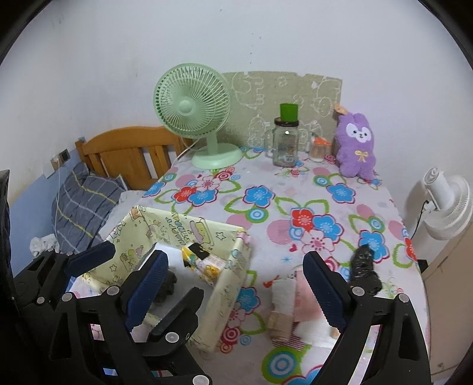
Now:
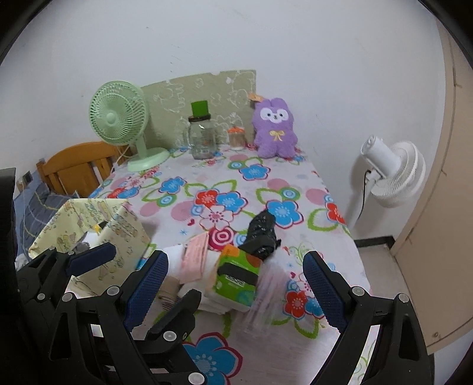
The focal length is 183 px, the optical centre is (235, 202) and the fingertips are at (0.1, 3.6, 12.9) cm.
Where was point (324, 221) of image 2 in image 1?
[403, 258]
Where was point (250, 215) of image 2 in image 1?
[348, 246]
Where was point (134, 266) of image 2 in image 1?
[236, 298]
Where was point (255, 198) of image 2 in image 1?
[349, 226]
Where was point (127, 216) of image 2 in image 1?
[243, 250]
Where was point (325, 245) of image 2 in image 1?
[404, 283]
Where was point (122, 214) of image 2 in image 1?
[240, 249]
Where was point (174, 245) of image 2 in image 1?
[285, 278]
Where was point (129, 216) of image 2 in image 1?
[244, 249]
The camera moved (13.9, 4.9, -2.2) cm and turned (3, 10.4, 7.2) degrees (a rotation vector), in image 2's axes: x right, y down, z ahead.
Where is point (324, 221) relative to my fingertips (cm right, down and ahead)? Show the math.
Same point in image 1: (403, 258)
Lens distortion: too large to triangulate
Depth by eye: about 31.1 cm
Right of the camera: about 16.7 cm
Down from the camera: about 3.5 cm
From the fingertips = (right, down, depth) - fingertips = (16.7, 3.5, 31.1) - (0.1, 3.6, 12.9) = (16.6, -0.1, 18.2) cm
If I closed now, would that point be between the fingertips? no
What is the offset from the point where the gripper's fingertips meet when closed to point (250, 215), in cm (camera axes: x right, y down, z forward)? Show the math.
Same point in image 1: (348, 246)
Lens distortion: too large to triangulate
Depth by eye: about 34.1 cm
Right of the camera = (x - centre x) * depth / focal length = (250 - 235) * 34.1 / 183 = 2.8 cm
Down from the camera = (y - centre y) * depth / focal length = (215 - 202) * 34.1 / 183 = 2.4 cm
From the fingertips = (right, down, depth) - fingertips = (2.8, 2.4, 34.1) - (0.1, 3.6, 12.9) = (2.7, -1.2, 21.2) cm
If I closed now, would that point be between the fingertips? no
